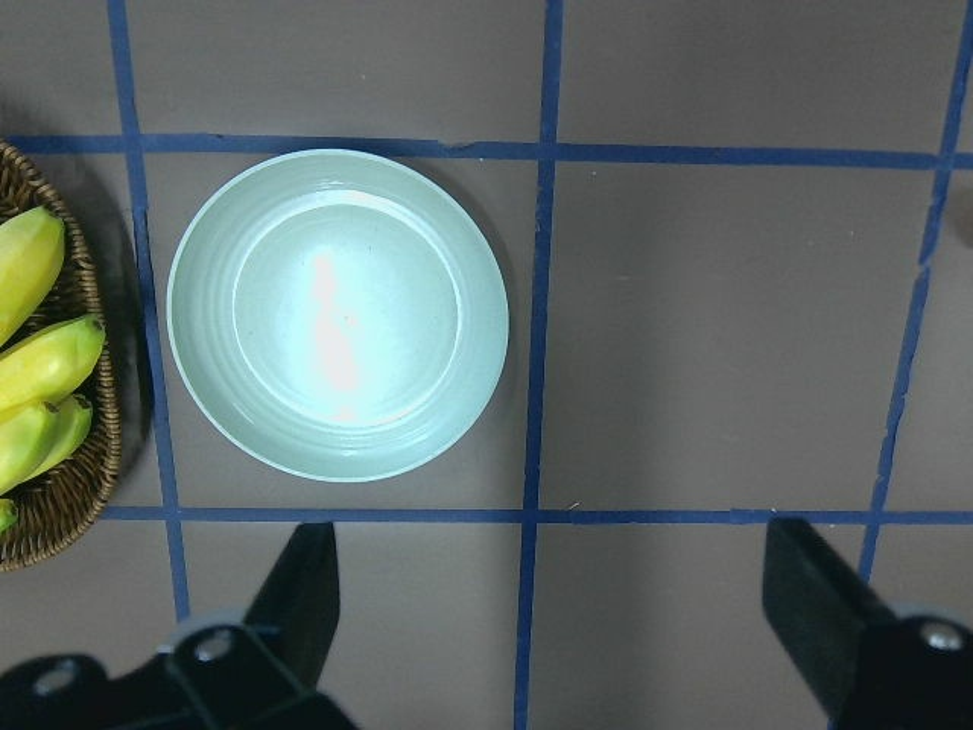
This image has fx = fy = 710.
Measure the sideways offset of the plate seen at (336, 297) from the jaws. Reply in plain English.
Roughly 11.5cm to the left.

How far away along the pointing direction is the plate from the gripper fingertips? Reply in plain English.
Around 27.4cm forward.

